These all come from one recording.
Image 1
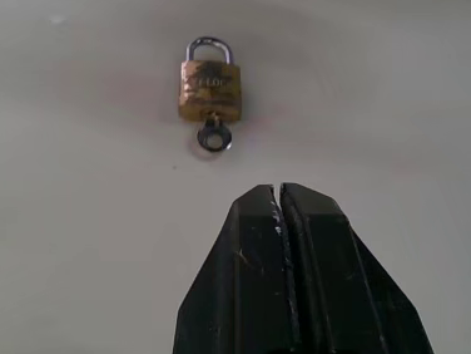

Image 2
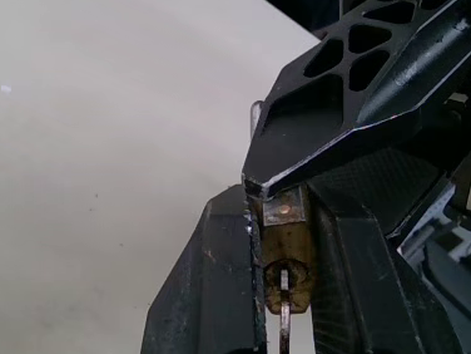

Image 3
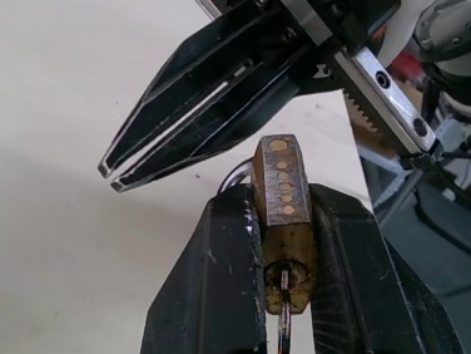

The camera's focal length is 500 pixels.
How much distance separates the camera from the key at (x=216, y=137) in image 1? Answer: 16.9 centimeters or so.
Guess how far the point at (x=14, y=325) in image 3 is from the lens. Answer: I'd estimate 18.6 centimeters.
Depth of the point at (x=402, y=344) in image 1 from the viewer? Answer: Depth: 6.3 centimeters.
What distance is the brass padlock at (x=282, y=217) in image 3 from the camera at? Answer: Maybe 8.7 centimeters.
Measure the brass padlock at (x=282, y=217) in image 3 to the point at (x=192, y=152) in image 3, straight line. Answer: Around 5.4 centimeters, point to point.
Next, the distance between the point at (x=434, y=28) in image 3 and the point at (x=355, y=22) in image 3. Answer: Estimated: 13.5 centimeters.
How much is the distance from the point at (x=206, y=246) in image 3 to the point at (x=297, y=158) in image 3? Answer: About 3.7 centimeters, straight-line.
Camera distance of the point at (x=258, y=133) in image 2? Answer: It's roughly 9.1 centimeters from the lens.
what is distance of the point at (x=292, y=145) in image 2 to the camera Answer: It's 8.7 centimeters away.
